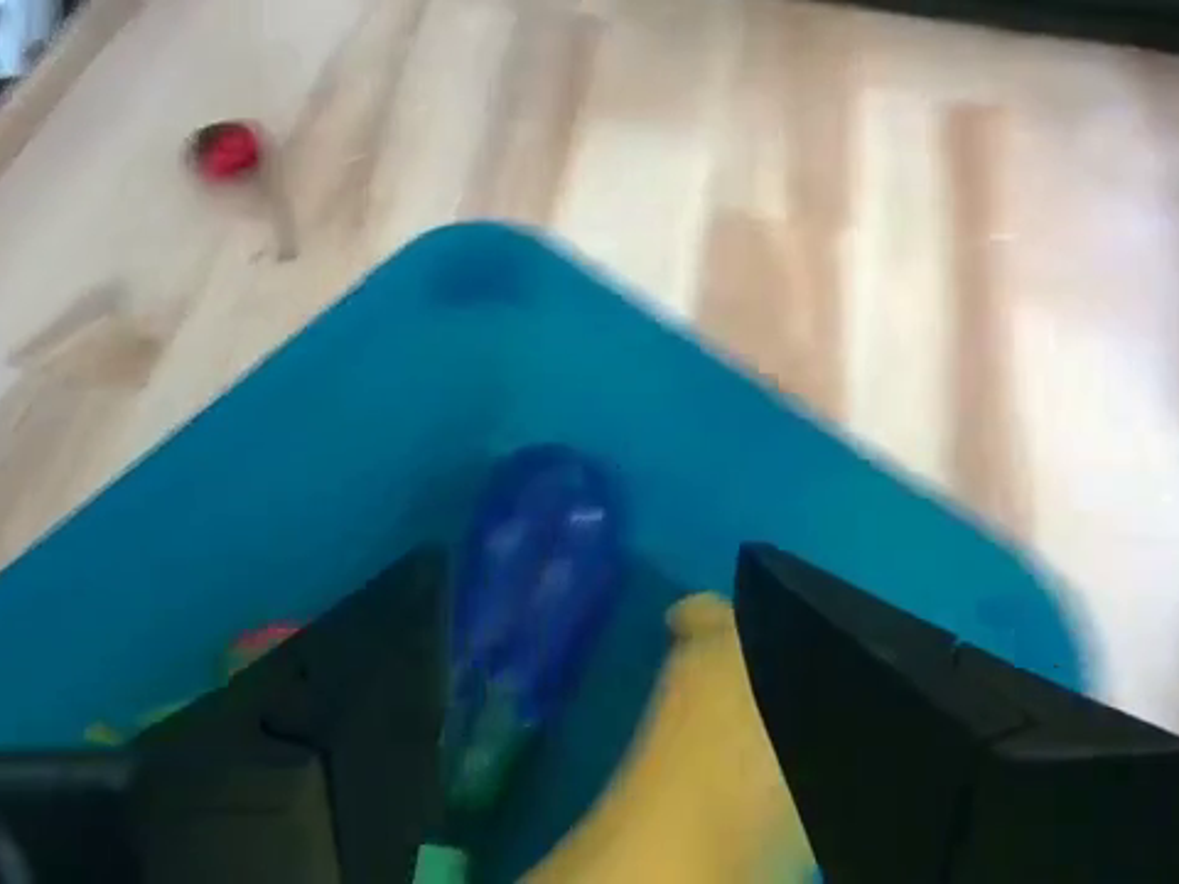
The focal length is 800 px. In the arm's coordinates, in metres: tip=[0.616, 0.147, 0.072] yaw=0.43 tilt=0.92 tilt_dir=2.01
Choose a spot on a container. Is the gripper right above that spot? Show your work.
Container: pixel (743, 467)
Going straight down, the gripper lands at: (592, 693)
Error right in the picture ≈ 0.025 m
Error up in the picture ≈ 0.027 m
Picture right, in the arm's axes = (cos(yaw), sin(yaw)) = (cos(0.43), sin(0.43)) = (0.909, 0.417)
Picture up, in the arm's axes = (-sin(yaw), cos(yaw)) = (-0.417, 0.909)
Move = error right × picture right + error up × picture up = 0.025 × (0.909, 0.417) + 0.027 × (-0.417, 0.909) = (0.011, 0.035) m
New position = tip + move = (0.616, 0.147) + (0.011, 0.035) = (0.627, 0.182) m
Distance to move = √(0.011² + 0.035²) = 0.037 m
Lined up (within 0.02 m)? 0.037 ≥ 0.02, so no
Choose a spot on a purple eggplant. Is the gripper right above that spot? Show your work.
Purple eggplant: pixel (531, 578)
Going straight down, the gripper lands at: (592, 693)
Error right in the picture ≈ -0.013 m
Error up in the picture ≈ 0.013 m
Picture right, in the arm's axes = (cos(yaw), sin(yaw)) = (cos(0.43), sin(0.43)) = (0.909, 0.417)
Picture up, in the arm's axes = (-sin(yaw), cos(yaw)) = (-0.417, 0.909)
Move = error right × picture right + error up × picture up = -0.013 × (0.909, 0.417) + 0.013 × (-0.417, 0.909) = (-0.017, 0.006) m
New position = tip + move = (0.616, 0.147) + (-0.017, 0.006) = (0.599, 0.153) m
Distance to move = √((-0.017)² + 0.006²) = 0.018 m
Lined up (within 0.02 m)? 0.018 < 0.02, so yes
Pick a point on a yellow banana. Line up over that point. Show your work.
Yellow banana: pixel (703, 735)
Going straight down, the gripper lands at: (592, 693)
Error right in the picture ≈ 0.017 m
Error up in the picture ≈ -0.012 m
Picture right, in the arm's axes = (cos(yaw), sin(yaw)) = (cos(0.43), sin(0.43)) = (0.909, 0.417)
Picture up, in the arm's axes = (-sin(yaw), cos(yaw)) = (-0.417, 0.909)
Move = error right × picture right + error up × picture up = 0.017 × (0.909, 0.417) + (-0.012) × (-0.417, 0.909) = (0.020, -0.004) m
New position = tip + move = (0.616, 0.147) + (0.020, -0.004) = (0.636, 0.143) m
Distance to move = √(0.020² + (-0.004)²) = 0.02040 m
Lined up before moving (within 0.02 m)? 0.02040 ≥ 0.02, so no
